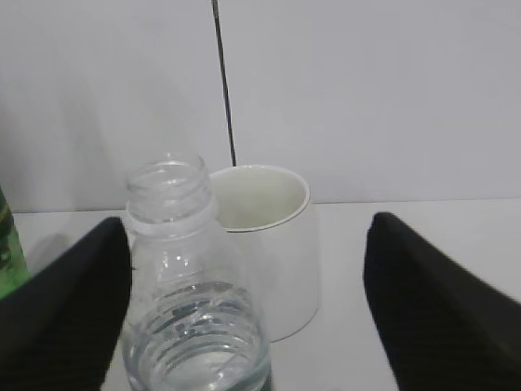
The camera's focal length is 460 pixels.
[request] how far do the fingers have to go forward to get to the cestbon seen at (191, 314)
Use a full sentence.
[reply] Moving straight along its axis, the tool tip reaches the level of the cestbon seen at (191, 314) after 2.9 centimetres.
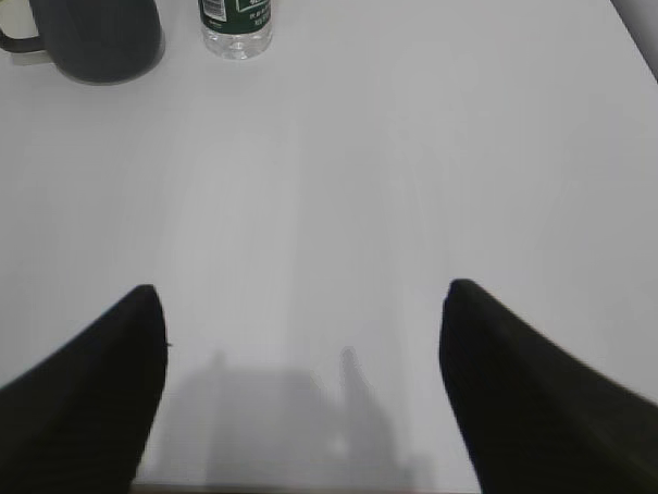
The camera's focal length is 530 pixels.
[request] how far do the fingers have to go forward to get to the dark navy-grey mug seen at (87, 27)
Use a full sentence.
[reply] Moving straight along its axis, the tool tip reaches the level of the dark navy-grey mug seen at (87, 27) after 28.4 centimetres.
